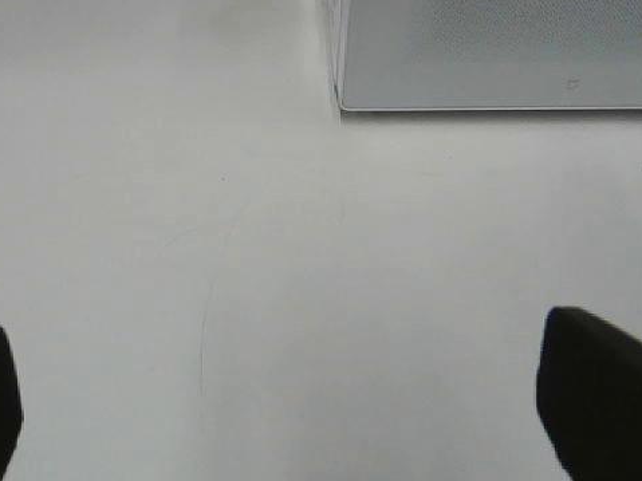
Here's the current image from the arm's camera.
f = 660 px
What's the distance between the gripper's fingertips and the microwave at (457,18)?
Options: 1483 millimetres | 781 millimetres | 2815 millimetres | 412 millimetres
412 millimetres
